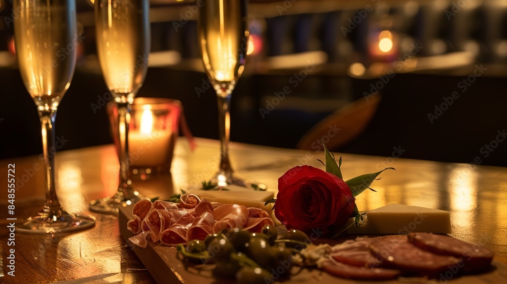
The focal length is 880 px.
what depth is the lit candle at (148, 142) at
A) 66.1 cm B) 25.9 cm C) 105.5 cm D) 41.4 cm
C
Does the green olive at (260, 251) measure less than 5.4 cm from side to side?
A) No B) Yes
B
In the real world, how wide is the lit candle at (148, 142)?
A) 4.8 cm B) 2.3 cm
A
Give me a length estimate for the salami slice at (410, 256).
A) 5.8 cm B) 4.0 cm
A
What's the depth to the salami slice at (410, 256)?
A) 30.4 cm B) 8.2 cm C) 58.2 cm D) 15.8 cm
C
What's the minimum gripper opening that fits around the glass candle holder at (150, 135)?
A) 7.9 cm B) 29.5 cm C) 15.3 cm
A
